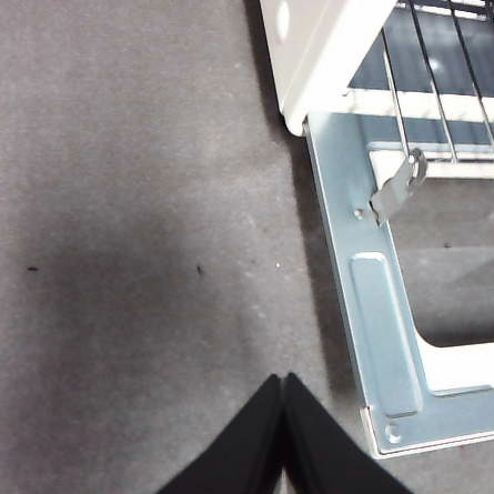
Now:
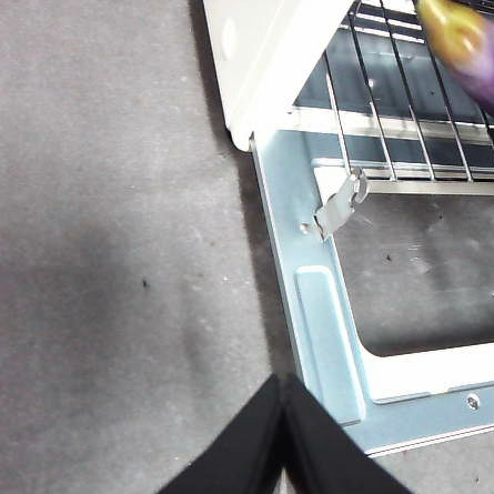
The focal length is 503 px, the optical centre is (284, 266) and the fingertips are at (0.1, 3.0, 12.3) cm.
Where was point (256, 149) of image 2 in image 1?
[310, 132]
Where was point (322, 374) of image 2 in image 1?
[377, 364]
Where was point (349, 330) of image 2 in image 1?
[405, 319]
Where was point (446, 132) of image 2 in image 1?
out of view
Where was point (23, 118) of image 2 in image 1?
[84, 107]
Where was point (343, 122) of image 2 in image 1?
[401, 104]
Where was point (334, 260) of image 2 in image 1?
[390, 246]
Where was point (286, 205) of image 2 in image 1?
[340, 190]
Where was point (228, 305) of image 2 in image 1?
[280, 292]
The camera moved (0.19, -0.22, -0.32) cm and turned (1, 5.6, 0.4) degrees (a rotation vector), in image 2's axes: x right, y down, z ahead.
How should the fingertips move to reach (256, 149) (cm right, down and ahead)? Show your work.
Same point in image 1: (310, 132)
Lens distortion: small
Corrected for the turn = (310, 132) rotated by (-1, -5.6, -0.4) degrees = (260, 141)
Disparity in y = 141 - 149 = -8 px, too small to triangulate
Depth: about 25.5 cm
Right of the camera = (x - centre x) * depth / focal length = (256 - 284) * 25.5 / 503 = -1.4 cm
Down from the camera = (y - centre y) * depth / focal length = (149 - 266) * 25.5 / 503 = -5.9 cm
From the fingertips = (right, down, depth) - fingertips = (-1.4, -5.9, 25.5) - (0.1, 3.0, 12.3) = (-1.5, -8.9, 13.2) cm
Between the fingers? no
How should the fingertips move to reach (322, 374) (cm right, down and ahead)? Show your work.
Same point in image 1: (377, 364)
Lens distortion: small
Corrected for the turn = (377, 364) rotated by (-1, -5.6, -0.4) degrees = (328, 371)
Disparity in x = 328 - 322 = 6 px, too small to triangulate
Depth: about 21.7 cm
Right of the camera = (x - centre x) * depth / focal length = (322 - 284) * 21.7 / 503 = 1.6 cm
Down from the camera = (y - centre y) * depth / focal length = (374 - 266) * 21.7 / 503 = 4.7 cm
From the fingertips = (right, down, depth) - fingertips = (1.6, 4.7, 21.7) - (0.1, 3.0, 12.3) = (1.5, 1.7, 9.4) cm
Between the fingers? no
